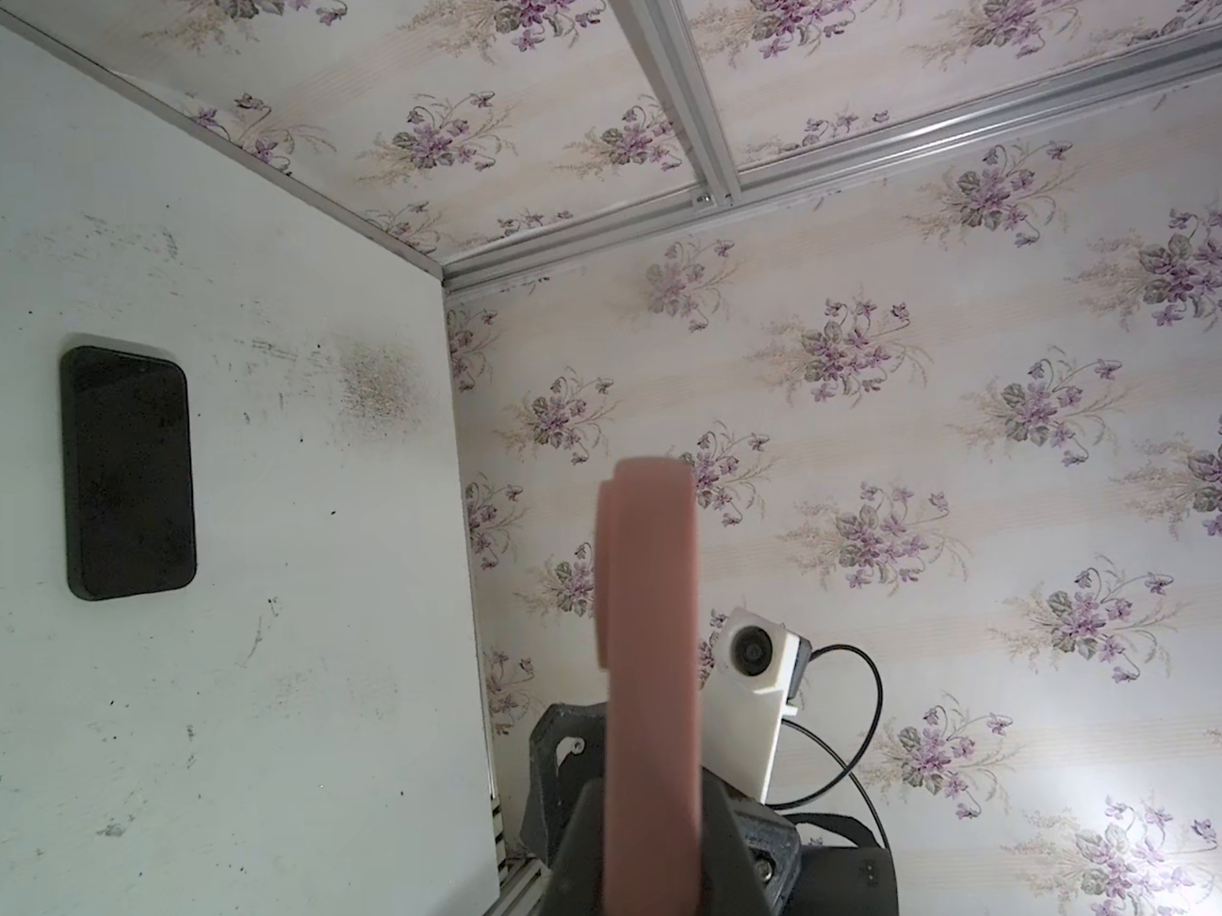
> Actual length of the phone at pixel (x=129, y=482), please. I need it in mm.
Along its longest axis, the phone at pixel (x=129, y=482) measures 150 mm.
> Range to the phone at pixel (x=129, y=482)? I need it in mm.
The camera is separated from the phone at pixel (x=129, y=482) by 419 mm.
